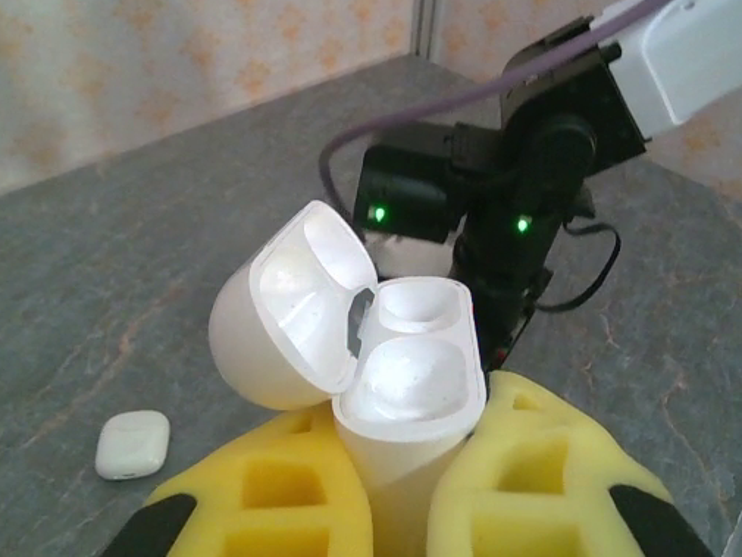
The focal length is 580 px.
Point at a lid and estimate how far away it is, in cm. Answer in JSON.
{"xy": [278, 325], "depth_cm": 7.1}
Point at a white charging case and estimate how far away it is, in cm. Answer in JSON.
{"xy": [409, 396], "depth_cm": 8.0}
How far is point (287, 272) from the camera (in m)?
0.08
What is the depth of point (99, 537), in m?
0.36
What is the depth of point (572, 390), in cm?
47.6
